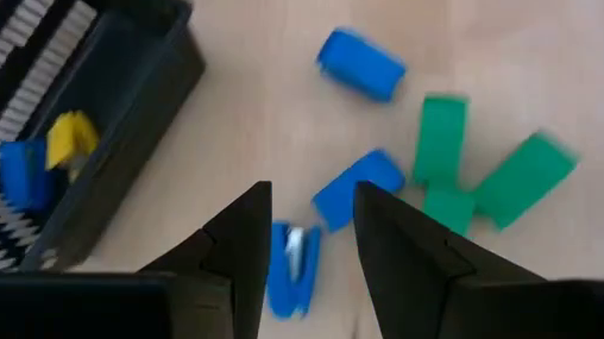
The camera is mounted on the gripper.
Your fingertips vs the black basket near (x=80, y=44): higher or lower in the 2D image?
lower

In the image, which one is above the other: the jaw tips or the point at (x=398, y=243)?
the jaw tips

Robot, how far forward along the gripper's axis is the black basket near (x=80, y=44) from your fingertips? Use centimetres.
14.6

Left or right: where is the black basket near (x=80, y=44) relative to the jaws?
left

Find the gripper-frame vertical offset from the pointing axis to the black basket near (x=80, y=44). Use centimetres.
up by 2.5

